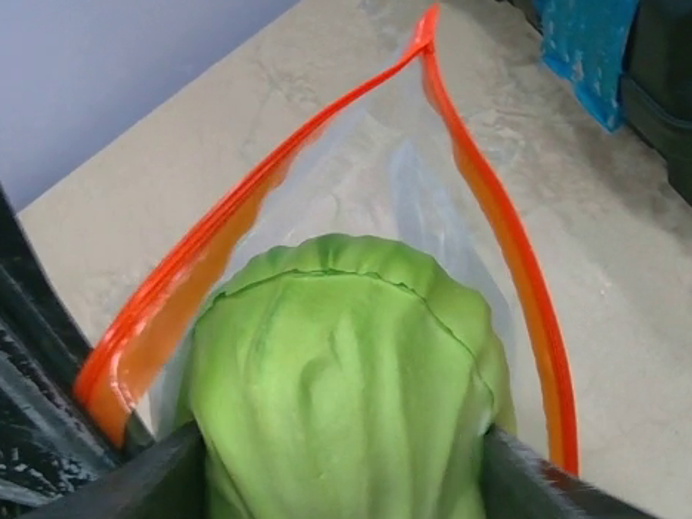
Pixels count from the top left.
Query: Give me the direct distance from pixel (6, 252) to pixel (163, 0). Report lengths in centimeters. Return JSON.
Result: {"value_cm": 46.9}
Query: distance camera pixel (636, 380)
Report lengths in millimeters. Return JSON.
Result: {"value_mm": 329}
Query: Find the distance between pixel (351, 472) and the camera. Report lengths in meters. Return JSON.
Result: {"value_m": 0.112}
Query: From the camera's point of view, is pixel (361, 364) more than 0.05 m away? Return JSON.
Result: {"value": true}
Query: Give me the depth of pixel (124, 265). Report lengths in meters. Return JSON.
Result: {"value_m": 0.500}
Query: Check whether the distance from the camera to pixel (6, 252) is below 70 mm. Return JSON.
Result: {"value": false}
